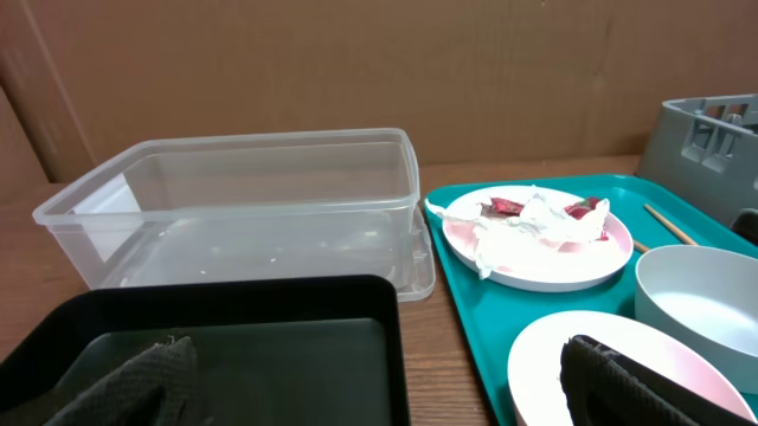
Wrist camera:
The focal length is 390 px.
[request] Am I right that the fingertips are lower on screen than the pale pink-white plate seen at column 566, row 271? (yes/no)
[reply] Yes.
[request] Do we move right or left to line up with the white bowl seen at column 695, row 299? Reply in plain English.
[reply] Right, as far as I can tell.
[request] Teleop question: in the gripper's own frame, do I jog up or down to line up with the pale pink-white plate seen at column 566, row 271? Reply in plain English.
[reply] Move down.
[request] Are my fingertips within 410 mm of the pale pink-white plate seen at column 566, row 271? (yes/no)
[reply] yes
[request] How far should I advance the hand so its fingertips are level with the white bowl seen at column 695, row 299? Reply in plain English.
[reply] 183 mm ahead.
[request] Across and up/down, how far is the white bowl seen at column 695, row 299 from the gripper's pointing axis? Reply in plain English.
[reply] Go 262 mm to the right and 130 mm down.
